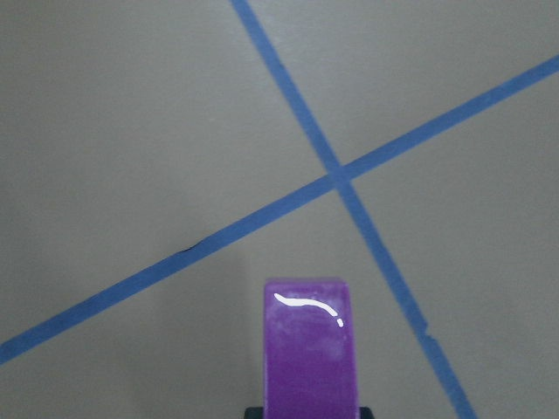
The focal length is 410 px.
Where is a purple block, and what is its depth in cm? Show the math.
Pixel: (309, 351)
Endpoints: (265, 349), (354, 349)
Size in the image = 354 - 265 = 89 px
Real size ≈ 3.2 cm
Depth = focal length · real size / size in the image = 410 · 3.2 / 89 = 14.7 cm
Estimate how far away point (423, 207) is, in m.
0.242
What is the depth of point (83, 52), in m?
0.252
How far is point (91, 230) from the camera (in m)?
0.233
